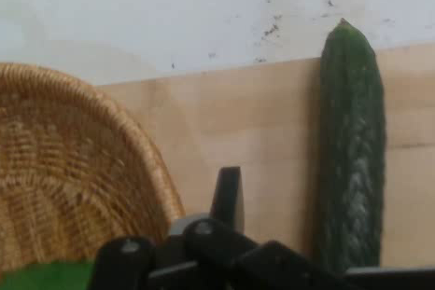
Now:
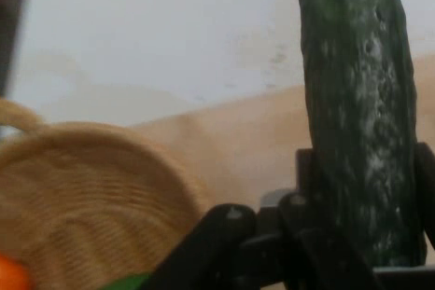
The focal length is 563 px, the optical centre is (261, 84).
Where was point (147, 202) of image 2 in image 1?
[89, 177]
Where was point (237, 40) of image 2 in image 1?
[225, 5]
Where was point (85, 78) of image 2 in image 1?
[40, 31]
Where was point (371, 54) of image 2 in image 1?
moved
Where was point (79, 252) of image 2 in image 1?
out of view
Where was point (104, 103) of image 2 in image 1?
[58, 61]
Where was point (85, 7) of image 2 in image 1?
out of view
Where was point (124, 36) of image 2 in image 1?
out of view
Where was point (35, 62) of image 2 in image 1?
out of view
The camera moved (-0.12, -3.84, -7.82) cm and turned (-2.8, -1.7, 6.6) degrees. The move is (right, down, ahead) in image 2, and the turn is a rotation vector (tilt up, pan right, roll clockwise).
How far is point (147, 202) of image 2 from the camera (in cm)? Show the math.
Same point in image 1: (89, 177)
Lens distortion: small
Without the rotation = (89, 177) rotated by (2.8, 1.7, -6.6) degrees = (118, 166)
Disparity in y = 166 − 202 = -36 px
Pixels from centre = 166 − 84 = 82 px
Depth = (focal length × move down − pixels from centre × move ahead) ÷ disparity = (563 × (-3.84) − 82 × (-7.82)) ÷ (-36) = (-2161.92 − (-641.24)) ÷ (-36) = -1520.68 ÷ (-36) = 42.2 cm
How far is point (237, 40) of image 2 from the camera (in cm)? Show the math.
Same point in image 1: (225, 5)
Lens distortion: small
Without the rotation = (225, 5) rotated by (2.8, 1.7, -6.6) degrees = (231, -19)
Disparity in y = -19 − 40 = -59 px
Pixels from centre = -19 − 84 = -103 px
Depth = (focal length × move down − pixels from centre × move ahead) ÷ disparity = (563 × (-3.84) − (-103) × (-7.82)) ÷ (-59) = (-2161.92 − 805.46) ÷ (-59) = -2967.38 ÷ (-59) = 50.3 cm
